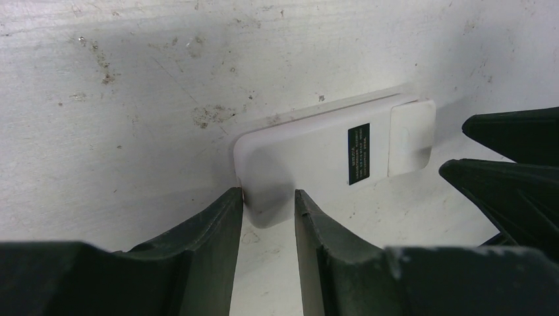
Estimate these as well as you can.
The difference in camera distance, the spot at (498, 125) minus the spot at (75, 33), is 0.073 meters.
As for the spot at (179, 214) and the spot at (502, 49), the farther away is the spot at (502, 49).
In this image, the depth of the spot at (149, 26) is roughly 0.117 meters.
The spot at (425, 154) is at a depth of 0.200 meters.
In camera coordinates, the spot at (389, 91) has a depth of 0.194 meters.
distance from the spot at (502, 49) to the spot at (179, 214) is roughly 0.289 meters
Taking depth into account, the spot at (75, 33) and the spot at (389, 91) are 0.176 meters apart.
